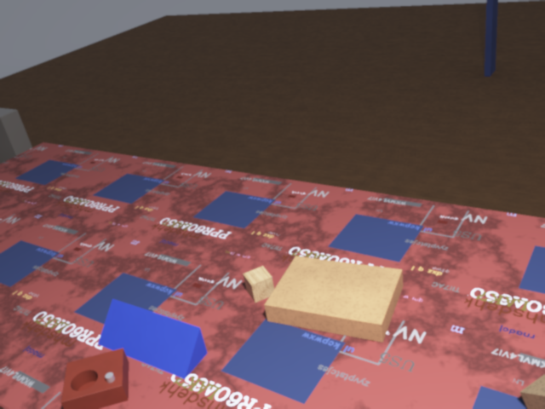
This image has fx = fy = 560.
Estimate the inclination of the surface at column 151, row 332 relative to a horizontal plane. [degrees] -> 43
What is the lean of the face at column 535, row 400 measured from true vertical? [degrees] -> 0
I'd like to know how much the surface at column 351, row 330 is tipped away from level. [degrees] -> 90
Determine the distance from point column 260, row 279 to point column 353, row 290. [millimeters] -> 131
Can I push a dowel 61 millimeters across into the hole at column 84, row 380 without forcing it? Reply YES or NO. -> NO
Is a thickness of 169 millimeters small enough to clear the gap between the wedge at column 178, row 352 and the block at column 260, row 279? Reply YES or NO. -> NO
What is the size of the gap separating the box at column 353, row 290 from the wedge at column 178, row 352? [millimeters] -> 88
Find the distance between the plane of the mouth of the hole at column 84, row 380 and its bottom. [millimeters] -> 19
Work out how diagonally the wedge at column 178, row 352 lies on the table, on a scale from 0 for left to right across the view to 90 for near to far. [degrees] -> 31
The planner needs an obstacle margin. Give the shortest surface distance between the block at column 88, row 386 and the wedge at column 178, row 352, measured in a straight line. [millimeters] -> 7
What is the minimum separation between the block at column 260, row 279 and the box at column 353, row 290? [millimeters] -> 13
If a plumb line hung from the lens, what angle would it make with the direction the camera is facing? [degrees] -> 61
